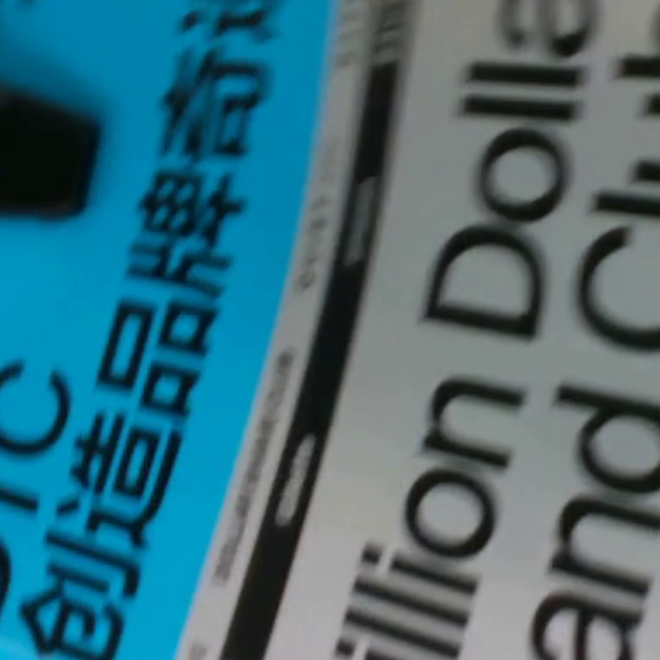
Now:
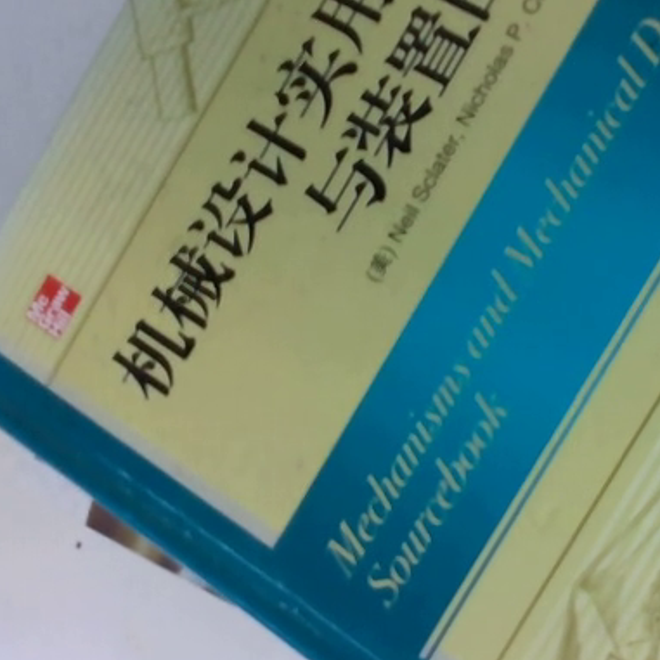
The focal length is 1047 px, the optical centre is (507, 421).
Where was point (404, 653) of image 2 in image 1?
out of view
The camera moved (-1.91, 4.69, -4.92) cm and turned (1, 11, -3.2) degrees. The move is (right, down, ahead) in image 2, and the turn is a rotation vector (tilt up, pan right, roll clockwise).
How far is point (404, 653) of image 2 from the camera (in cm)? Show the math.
Match in image 1: out of view, so can't triangulate
Depth by eye ≈ 23.1 cm
